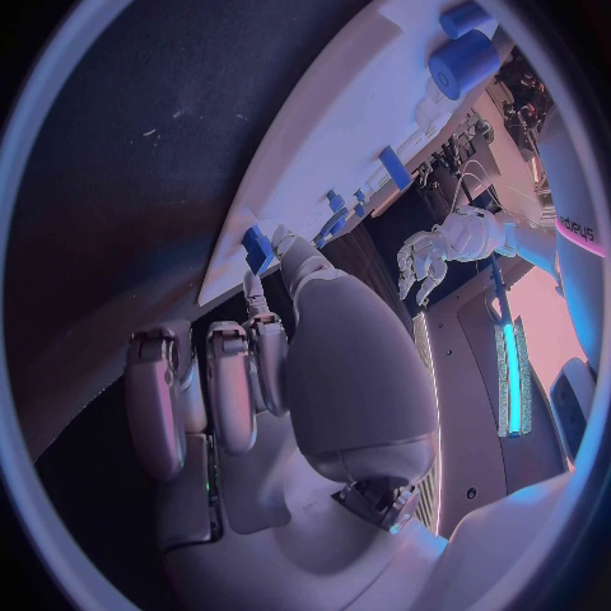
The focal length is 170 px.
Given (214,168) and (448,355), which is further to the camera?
(448,355)

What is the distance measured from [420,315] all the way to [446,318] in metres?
0.588

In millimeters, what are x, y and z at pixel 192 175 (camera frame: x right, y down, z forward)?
(-49, -48, 61)

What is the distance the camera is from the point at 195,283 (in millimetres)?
137

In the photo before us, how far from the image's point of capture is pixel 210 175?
6.9cm

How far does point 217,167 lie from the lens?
0.068 meters

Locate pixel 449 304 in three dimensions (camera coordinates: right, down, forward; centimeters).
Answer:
(217.7, -0.3, 195.1)

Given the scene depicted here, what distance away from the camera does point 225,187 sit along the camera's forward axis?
84 millimetres

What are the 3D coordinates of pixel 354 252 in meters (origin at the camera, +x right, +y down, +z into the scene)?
(0.496, -0.388, 1.514)

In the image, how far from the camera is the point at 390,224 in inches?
89.50

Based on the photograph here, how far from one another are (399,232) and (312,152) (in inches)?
107.65

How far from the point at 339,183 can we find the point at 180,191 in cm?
12.7

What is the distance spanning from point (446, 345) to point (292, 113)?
2.300 m

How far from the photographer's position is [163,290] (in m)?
0.104

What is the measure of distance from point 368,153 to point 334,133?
0.233ft

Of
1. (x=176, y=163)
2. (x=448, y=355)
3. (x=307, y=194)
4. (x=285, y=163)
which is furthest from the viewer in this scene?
(x=448, y=355)

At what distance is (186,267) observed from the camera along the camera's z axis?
0.110 meters

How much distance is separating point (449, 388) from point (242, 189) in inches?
74.74

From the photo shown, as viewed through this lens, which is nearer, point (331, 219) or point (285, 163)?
point (285, 163)

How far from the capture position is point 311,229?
0.252m

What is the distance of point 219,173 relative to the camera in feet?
0.238

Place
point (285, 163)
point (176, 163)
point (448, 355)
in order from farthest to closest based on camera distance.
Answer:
point (448, 355) → point (285, 163) → point (176, 163)

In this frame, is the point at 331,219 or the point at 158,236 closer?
the point at 158,236
